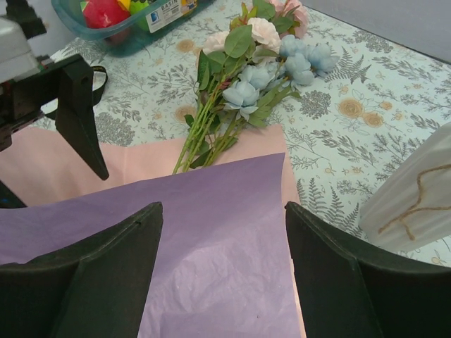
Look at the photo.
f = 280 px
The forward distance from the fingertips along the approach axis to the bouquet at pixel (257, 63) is 35cm.
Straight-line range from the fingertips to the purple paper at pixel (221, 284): 26cm.
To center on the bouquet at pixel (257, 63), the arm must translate right.
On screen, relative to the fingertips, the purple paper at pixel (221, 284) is lower.
